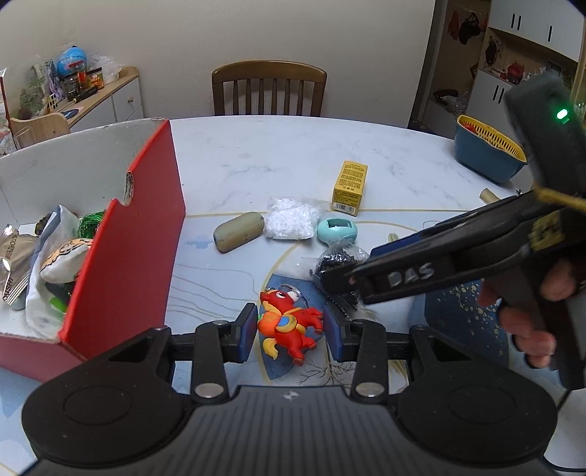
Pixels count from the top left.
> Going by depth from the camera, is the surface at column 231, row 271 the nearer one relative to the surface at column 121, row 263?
no
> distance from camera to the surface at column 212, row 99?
1028 mm
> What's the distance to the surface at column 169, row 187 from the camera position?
226 mm
